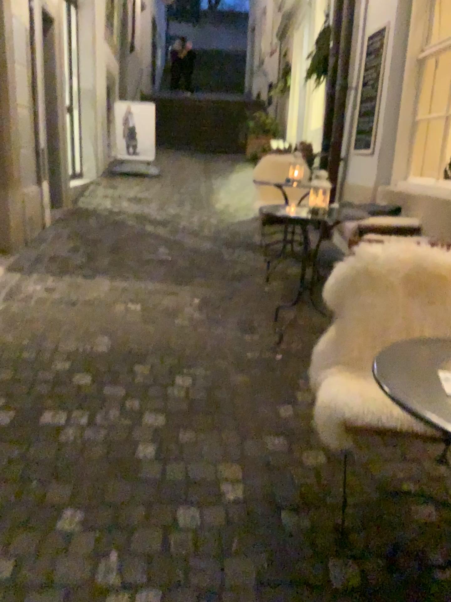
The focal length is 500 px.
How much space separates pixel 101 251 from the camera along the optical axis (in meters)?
4.19

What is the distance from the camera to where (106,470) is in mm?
1817

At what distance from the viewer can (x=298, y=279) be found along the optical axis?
9.69 ft

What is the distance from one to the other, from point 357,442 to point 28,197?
3311mm

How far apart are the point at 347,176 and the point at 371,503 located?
3.74 meters

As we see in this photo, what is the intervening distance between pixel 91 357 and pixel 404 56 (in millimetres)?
3183

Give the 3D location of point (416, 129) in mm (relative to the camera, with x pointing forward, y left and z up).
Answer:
(3994, -1520, 1311)

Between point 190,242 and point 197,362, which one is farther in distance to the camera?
point 190,242

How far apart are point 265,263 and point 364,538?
281cm

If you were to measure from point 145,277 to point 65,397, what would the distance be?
1604mm

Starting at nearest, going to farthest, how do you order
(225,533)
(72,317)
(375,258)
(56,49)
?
(225,533) < (375,258) < (72,317) < (56,49)

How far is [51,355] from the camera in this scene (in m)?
2.53

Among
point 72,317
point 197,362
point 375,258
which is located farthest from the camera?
point 72,317

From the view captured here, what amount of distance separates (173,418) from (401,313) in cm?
104

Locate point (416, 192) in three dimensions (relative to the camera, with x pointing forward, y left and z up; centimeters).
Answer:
(358, -136, 72)

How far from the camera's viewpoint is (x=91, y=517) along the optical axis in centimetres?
162

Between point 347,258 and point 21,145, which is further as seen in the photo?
point 21,145

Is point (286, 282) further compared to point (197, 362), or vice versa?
point (286, 282)

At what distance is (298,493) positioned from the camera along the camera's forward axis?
5.87 ft

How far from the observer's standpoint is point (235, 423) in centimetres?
215

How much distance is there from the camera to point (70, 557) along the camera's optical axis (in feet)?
4.86

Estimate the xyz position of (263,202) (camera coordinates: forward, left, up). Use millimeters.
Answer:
(4672, -358, 856)

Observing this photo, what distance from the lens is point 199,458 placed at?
1.93 meters
